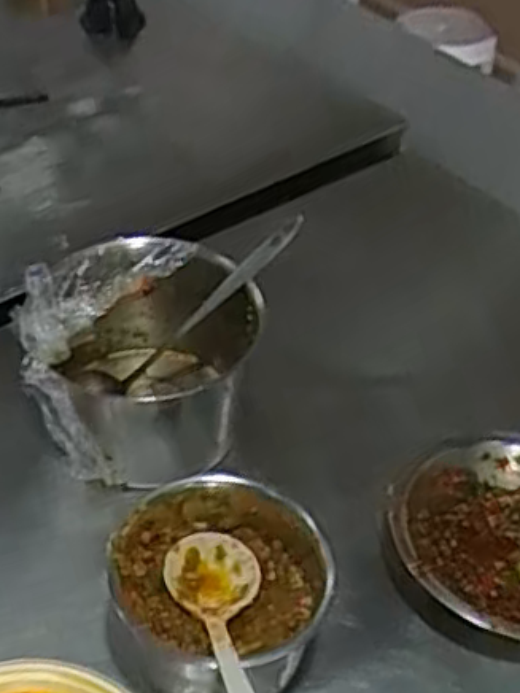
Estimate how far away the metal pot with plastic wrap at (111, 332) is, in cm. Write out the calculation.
Endpoints: (139, 236), (139, 492)
Actual size ≈ 20.1 cm
Apparent size = 492 − 236 = 256 px
Focal length ≈ 920 px
Depth = focal length × actual size ÷ apparent size = 920 × 20.1 ÷ 256 = 72.2 cm
